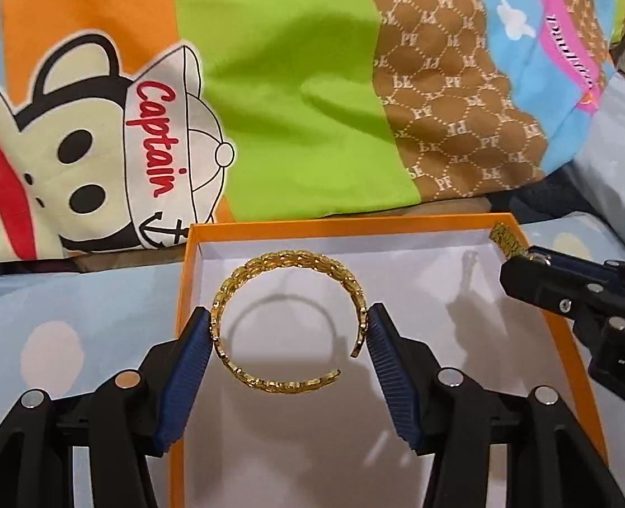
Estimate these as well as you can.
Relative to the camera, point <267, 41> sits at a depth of 0.20 m.
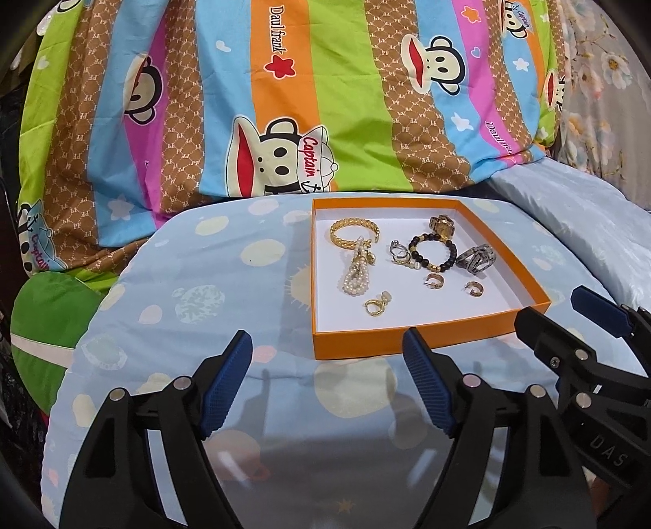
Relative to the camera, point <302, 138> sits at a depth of 0.44 m.
